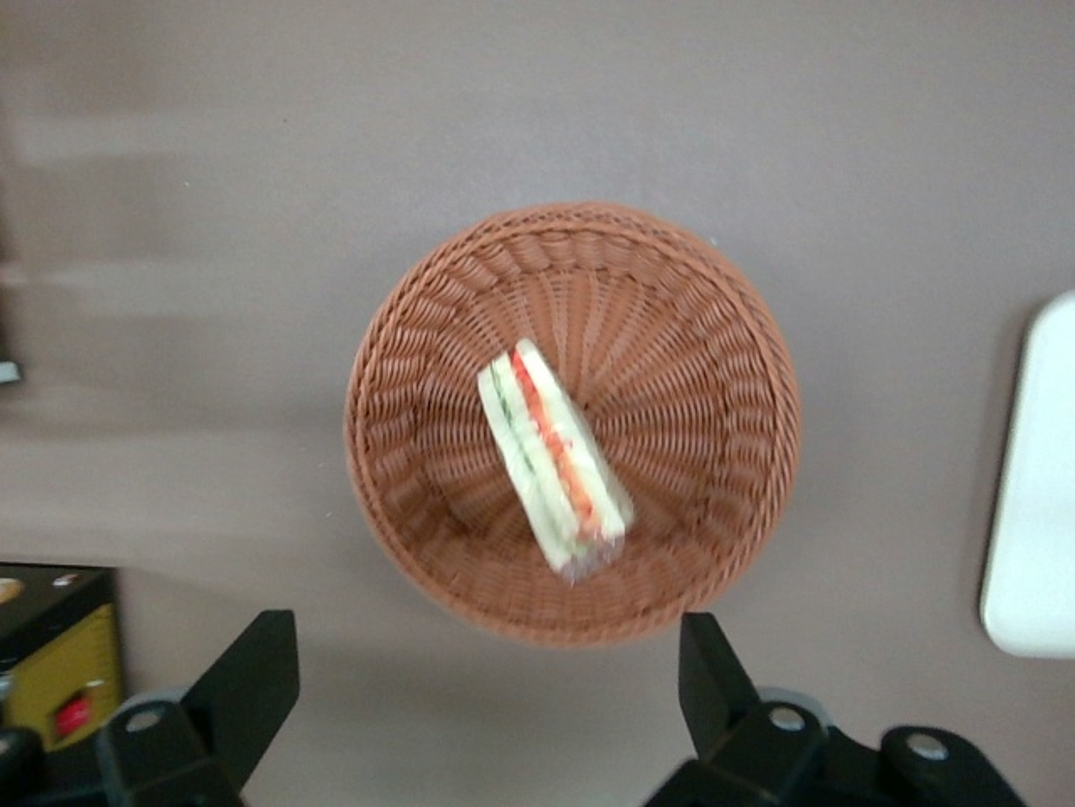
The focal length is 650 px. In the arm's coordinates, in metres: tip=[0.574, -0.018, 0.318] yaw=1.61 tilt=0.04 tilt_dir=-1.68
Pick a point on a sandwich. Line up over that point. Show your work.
Sandwich: pixel (551, 458)
Going straight down, the gripper lands at: (533, 437)
Offset right in the image ≈ 0.012 m
Offset up in the image ≈ -0.010 m
Image right, in the arm's axes = (cos(yaw), sin(yaw)) = (cos(1.61), sin(1.61)) = (-0.039, 0.999)
Image up, in the arm's axes = (-sin(yaw), cos(yaw)) = (-0.999, -0.039)
Move = offset right × image right + offset up × image up = 0.012 × (-0.039, 0.999) + (-0.010) × (-0.999, -0.039) = (0.010, 0.012) m
New position = tip + move = (0.574, -0.018) + (0.010, 0.012) = (0.584, -0.006) m
Distance to move = √(0.010² + 0.012²) = 0.016 m
Lined up to begin with (within 0.02 m)? 0.016 < 0.02, so yes
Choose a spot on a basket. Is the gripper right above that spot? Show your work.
Basket: pixel (706, 321)
Going straight down, the gripper lands at: (533, 437)
Offset right in the image ≈ 0.115 m
Offset up in the image ≈ 0.067 m
Image right, in the arm's axes = (cos(yaw), sin(yaw)) = (cos(1.61), sin(1.61)) = (-0.039, 0.999)
Image up, in the arm's axes = (-sin(yaw), cos(yaw)) = (-0.999, -0.039)
Move = offset right × image right + offset up × image up = 0.115 × (-0.039, 0.999) + 0.067 × (-0.999, -0.039) = (-0.071, 0.112) m
New position = tip + move = (0.574, -0.018) + (-0.071, 0.112) = (0.503, 0.094) m
Distance to move = √((-0.071)² + 0.112²) = 0.133 m
Lined up (within 0.02 m)? 0.133 ≥ 0.02, so no
